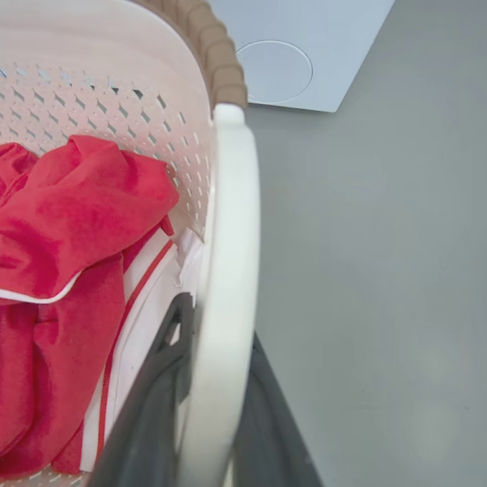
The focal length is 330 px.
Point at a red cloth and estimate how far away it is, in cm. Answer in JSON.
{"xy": [36, 220], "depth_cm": 17.3}
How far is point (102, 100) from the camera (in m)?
0.172
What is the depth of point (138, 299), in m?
0.212
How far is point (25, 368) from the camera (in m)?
0.187
